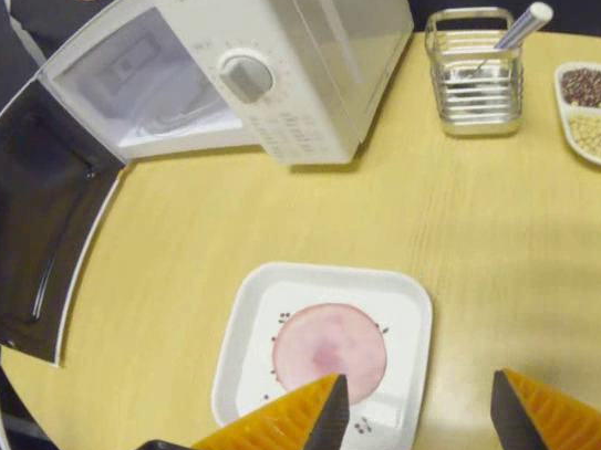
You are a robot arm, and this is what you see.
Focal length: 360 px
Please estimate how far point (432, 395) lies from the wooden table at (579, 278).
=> ~13.2cm.
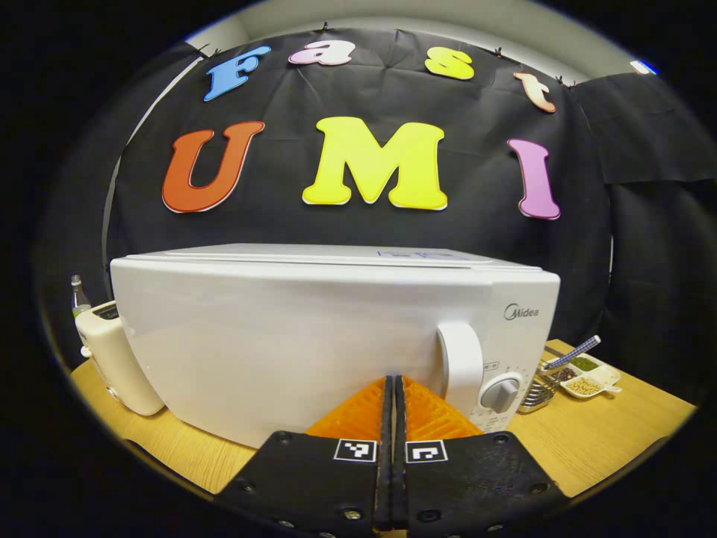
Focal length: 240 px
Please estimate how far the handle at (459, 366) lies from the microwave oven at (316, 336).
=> ~8.0cm.
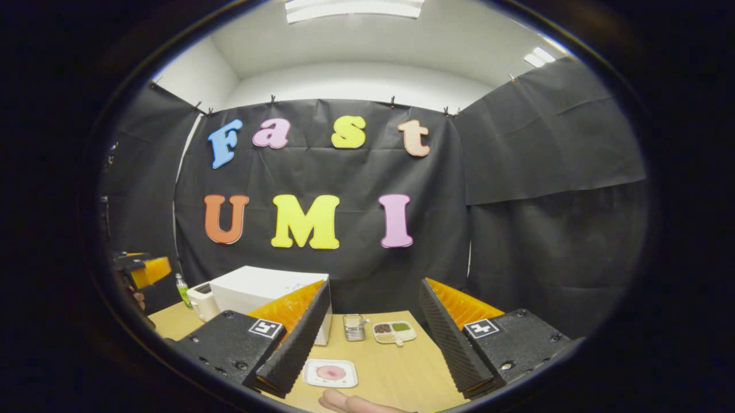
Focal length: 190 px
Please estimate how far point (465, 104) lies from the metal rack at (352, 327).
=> ~193.0cm.
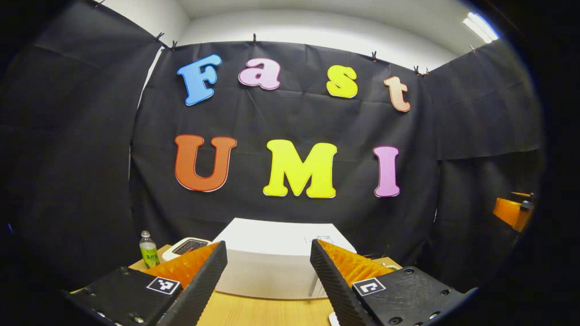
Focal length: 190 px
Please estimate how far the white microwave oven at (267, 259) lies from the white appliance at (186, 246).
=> ~30.7cm.
